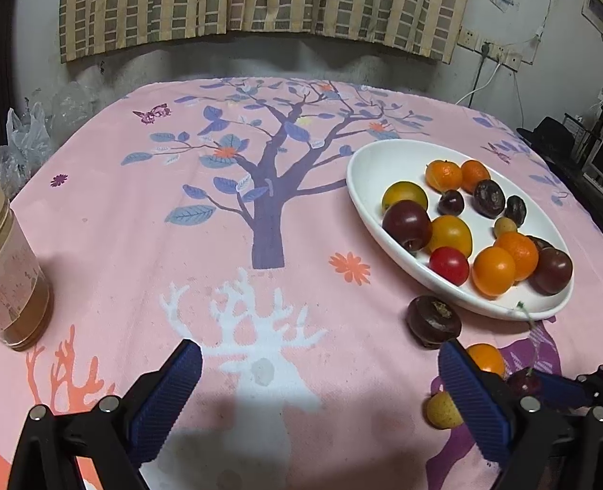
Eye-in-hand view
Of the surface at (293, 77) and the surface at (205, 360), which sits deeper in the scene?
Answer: The surface at (293, 77)
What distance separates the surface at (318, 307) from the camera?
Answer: 18.5 cm
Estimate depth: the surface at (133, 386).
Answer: 7.4 cm
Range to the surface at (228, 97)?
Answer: 45.3 cm
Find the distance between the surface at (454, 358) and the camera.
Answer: 8.9 cm
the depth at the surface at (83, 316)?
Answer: 15.9 cm
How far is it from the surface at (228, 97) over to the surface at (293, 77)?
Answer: 61.0 cm
